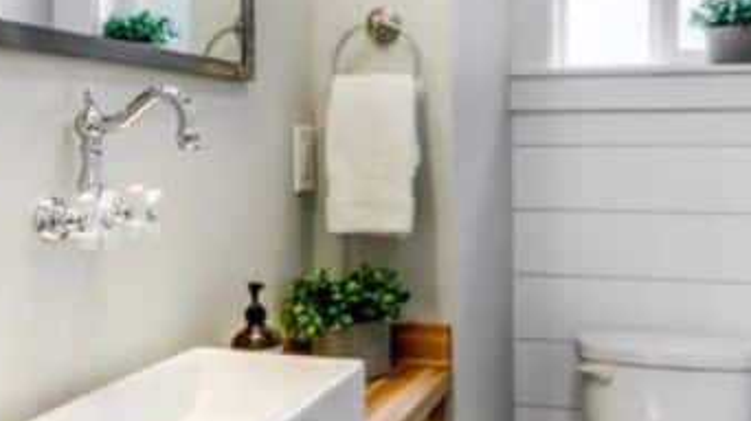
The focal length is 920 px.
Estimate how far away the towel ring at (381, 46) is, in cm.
184.4
